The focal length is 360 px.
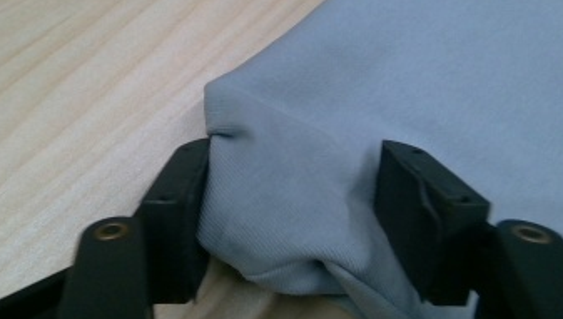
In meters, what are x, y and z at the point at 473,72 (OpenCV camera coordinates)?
(0.068, -0.031, 0.130)

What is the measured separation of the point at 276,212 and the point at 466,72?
0.295ft

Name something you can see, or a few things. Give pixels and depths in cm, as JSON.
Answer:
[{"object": "light blue cloth", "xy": [455, 59], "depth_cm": 13.2}]

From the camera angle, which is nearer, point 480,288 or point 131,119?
point 480,288

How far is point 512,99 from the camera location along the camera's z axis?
12.6cm

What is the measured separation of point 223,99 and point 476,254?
2.74 inches

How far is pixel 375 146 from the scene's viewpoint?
10.3 cm

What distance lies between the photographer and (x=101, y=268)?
5.8 cm

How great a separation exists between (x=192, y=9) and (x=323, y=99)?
68 millimetres

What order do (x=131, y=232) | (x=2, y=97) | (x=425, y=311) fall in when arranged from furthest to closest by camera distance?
(x=2, y=97) → (x=425, y=311) → (x=131, y=232)

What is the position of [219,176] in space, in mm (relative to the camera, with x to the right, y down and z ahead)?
(-15, 4, 87)

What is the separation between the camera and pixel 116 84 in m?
0.120

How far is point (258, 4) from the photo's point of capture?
14.2 cm

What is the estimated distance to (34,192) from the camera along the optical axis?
103mm

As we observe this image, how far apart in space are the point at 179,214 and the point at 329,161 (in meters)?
0.045

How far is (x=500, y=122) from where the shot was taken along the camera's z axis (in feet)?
0.389

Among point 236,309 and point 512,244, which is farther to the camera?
point 236,309

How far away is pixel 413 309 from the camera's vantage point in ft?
0.282
